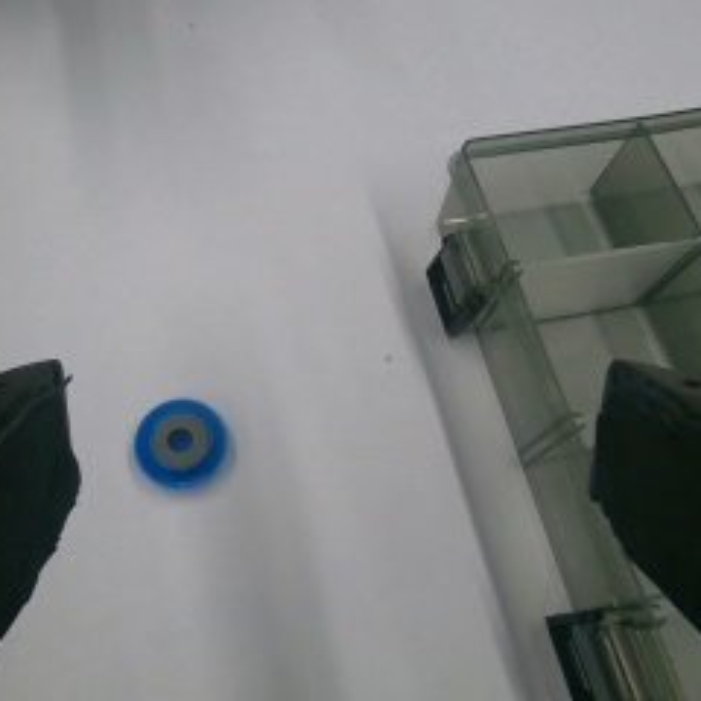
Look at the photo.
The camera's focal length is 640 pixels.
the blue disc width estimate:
28 mm
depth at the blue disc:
201 mm
